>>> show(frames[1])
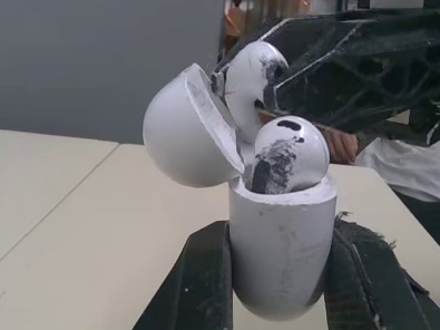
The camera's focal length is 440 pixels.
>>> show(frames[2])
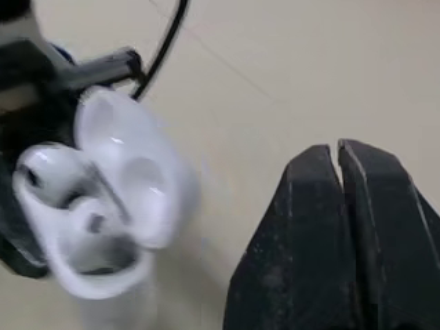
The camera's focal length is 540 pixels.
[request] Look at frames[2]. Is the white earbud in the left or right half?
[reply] left
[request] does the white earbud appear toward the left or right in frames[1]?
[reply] right
